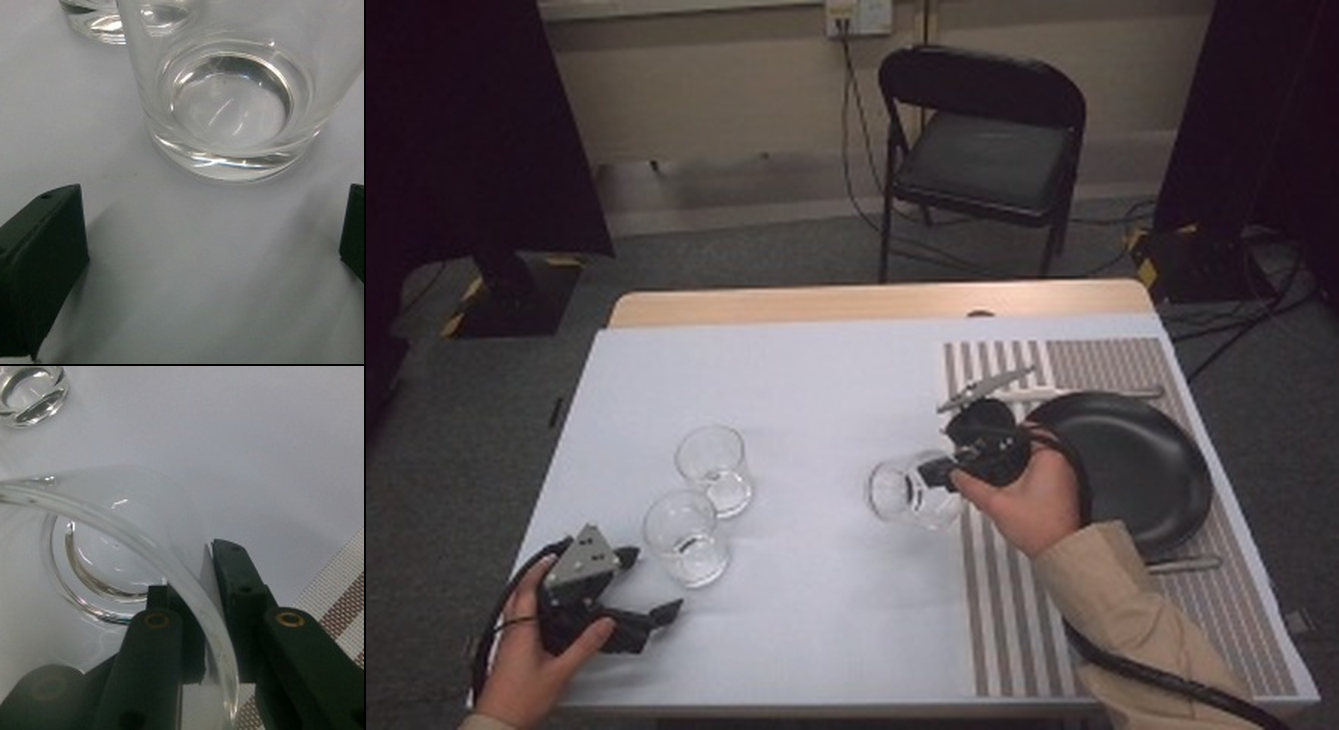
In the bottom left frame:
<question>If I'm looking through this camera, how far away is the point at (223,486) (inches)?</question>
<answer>8.0 in</answer>
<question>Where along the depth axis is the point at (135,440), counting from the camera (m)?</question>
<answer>0.229 m</answer>
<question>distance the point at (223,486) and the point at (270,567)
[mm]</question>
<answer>58 mm</answer>
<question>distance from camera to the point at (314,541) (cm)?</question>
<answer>18.3 cm</answer>
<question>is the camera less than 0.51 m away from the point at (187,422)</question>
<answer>yes</answer>
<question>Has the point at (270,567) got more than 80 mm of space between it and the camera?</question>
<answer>yes</answer>
